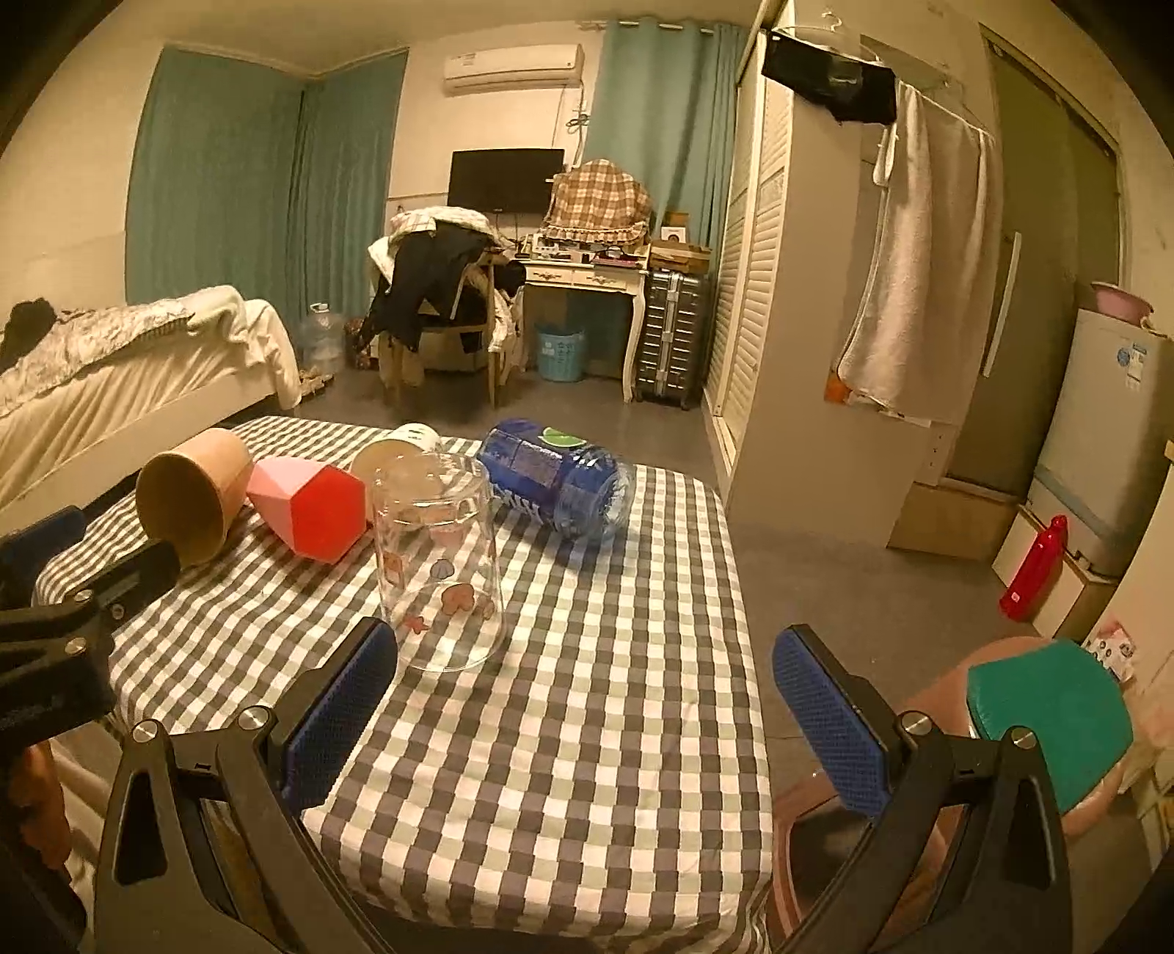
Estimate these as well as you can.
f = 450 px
Question: Assuming the lens faces north, is the brown paper cup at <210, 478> west or east of the blue plastic bottle at <544, 472>?
Answer: West

Question: If the brown paper cup were nudged slightly rightward in the image, would it get farther sideways from the blue plastic bottle at <544, 472>?
Answer: No

